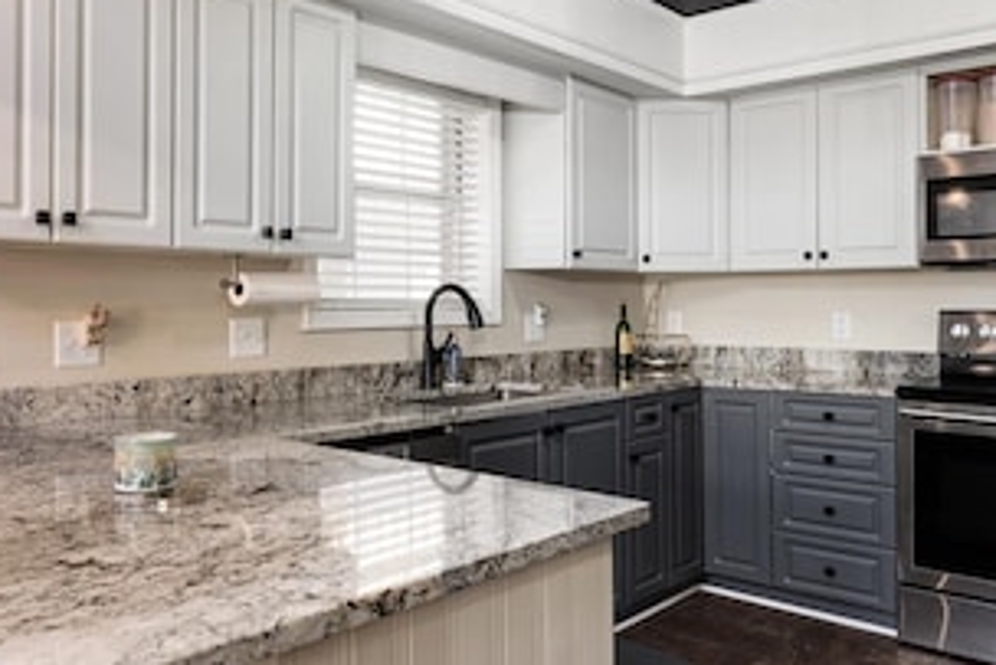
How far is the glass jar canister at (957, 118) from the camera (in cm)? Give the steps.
Opposite edges: (957, 75), (957, 150)
Actual size ≈ 29.2 cm
Size in pixels = 150 − 75 = 75 px
Focal length ≈ 910 px
Distance from the camera = focal length × actual size ÷ size in pixels = 910 × 29.2 ÷ 75 = 354.3 cm
